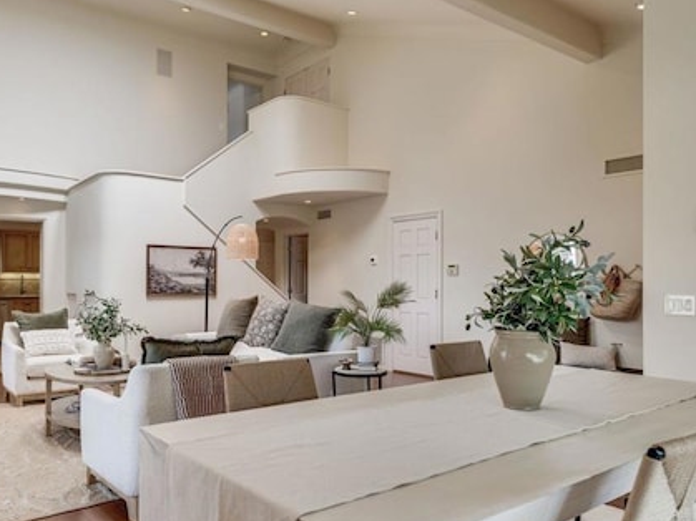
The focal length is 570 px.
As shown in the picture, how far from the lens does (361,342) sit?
187 inches

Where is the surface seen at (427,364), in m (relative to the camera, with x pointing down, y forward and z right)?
(1.36, 7.48, 1.02)

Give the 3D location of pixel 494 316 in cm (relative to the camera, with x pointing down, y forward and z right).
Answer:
(20, 208, 52)

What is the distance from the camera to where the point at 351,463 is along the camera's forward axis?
137 centimetres

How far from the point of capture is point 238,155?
27.7 ft

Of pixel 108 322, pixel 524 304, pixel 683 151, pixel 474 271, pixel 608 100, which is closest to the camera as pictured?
pixel 524 304

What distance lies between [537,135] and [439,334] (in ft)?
8.63

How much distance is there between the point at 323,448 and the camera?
4.87 feet

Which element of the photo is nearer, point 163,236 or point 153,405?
point 153,405

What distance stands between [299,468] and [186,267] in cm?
670

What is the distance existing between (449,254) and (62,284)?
18.5 ft

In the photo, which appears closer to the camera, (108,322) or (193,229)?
(108,322)

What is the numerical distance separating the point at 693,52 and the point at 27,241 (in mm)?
11161

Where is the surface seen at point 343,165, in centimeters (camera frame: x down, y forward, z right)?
(-146, 885, -10)

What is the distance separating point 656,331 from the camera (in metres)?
3.79

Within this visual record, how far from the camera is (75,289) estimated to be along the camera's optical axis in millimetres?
7793

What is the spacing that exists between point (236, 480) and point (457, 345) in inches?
75.3

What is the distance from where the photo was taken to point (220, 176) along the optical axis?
8.13m

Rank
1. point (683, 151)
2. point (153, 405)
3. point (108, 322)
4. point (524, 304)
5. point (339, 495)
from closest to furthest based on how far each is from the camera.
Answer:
point (339, 495) → point (524, 304) → point (153, 405) → point (683, 151) → point (108, 322)

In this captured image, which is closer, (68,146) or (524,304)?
(524,304)

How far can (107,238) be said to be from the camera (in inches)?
276

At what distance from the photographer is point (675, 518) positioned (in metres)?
1.26

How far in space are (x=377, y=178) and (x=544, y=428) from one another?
6506mm
